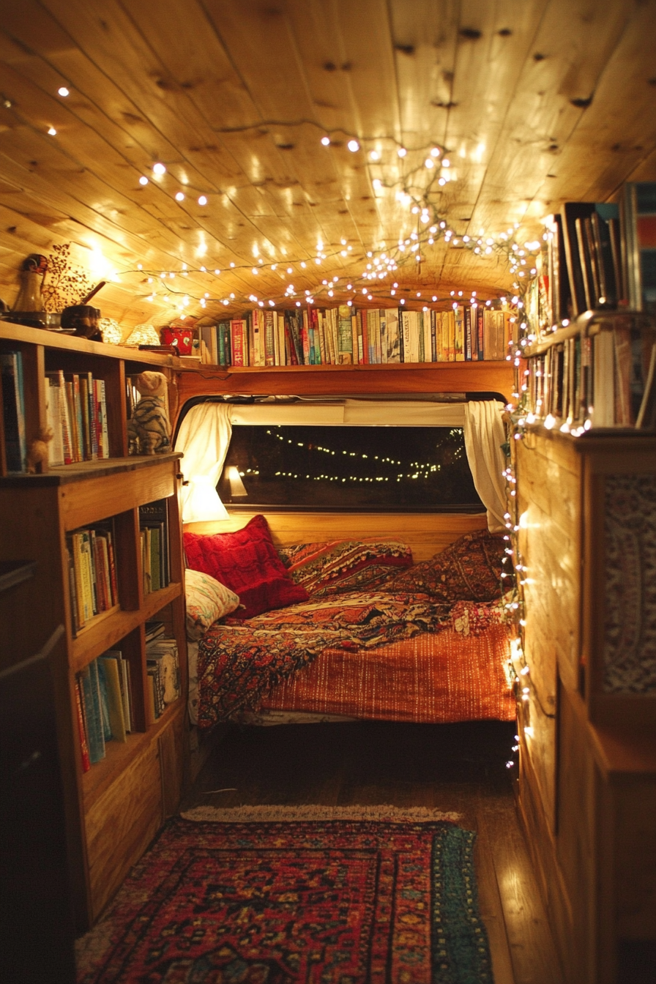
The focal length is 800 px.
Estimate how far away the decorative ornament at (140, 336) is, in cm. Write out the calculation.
Endpoints: (125, 343), (160, 343)
Actual size ~ 17.5 cm
Size in the image = 160 - 125 = 35 px
Depth = focal length * actual size / size in the image = 800 * 17.5 / 35 = 400.0 cm
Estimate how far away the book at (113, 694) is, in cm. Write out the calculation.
Endpoints: (107, 657), (122, 742)
Actual size ~ 30.3 cm
Size in the image = sqrt((122 - 107)**2 + (742 - 657)**2) = 86 px
Depth = focal length * actual size / size in the image = 800 * 30.3 / 86 = 281.9 cm
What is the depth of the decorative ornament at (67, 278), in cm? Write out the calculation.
Endpoints: (59, 244), (59, 312)
Actual size ~ 24.8 cm
Size in the image = 312 - 244 = 68 px
Depth = focal length * actual size / size in the image = 800 * 24.8 / 68 = 291.8 cm
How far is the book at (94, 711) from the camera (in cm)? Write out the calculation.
Endpoints: (88, 664), (98, 760)
Actual size ~ 31.9 cm
Size in the image = sqrt((98 - 88)**2 + (760 - 664)**2) = 97 px
Depth = focal length * actual size / size in the image = 800 * 31.9 / 97 = 263.1 cm
